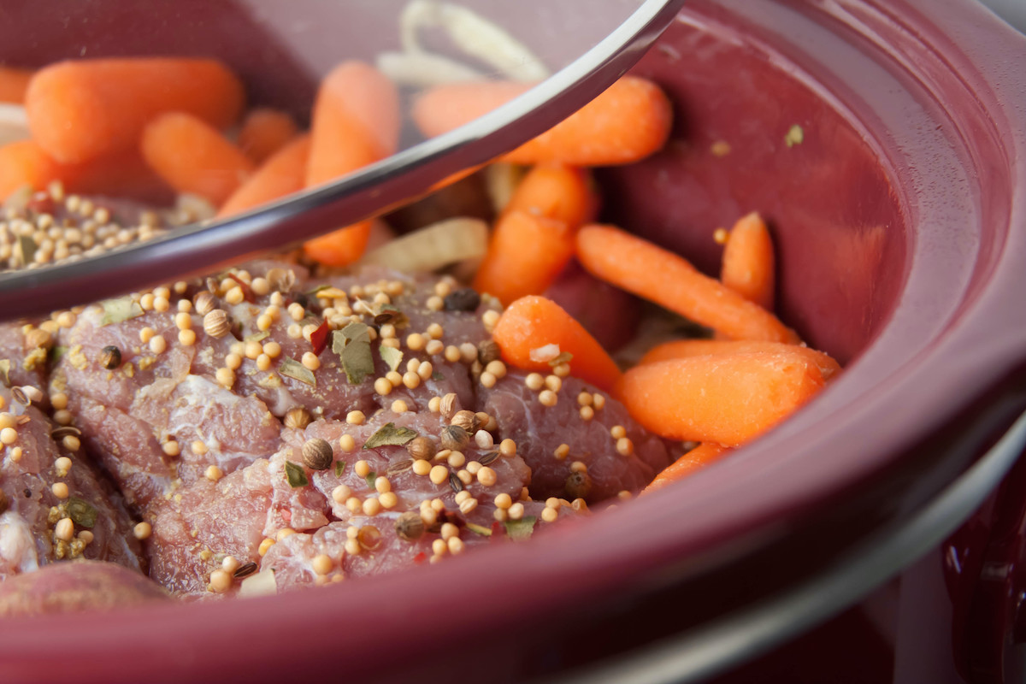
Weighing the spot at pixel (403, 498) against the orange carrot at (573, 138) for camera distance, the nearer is the spot at pixel (403, 498).
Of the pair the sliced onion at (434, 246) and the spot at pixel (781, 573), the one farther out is the sliced onion at (434, 246).
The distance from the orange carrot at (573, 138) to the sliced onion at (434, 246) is 4.0 cm.
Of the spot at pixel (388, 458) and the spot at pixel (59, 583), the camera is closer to the spot at pixel (59, 583).
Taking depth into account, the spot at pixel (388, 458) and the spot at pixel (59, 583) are 5.7 cm apart.
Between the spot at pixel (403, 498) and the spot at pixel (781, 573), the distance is 7.0 cm.
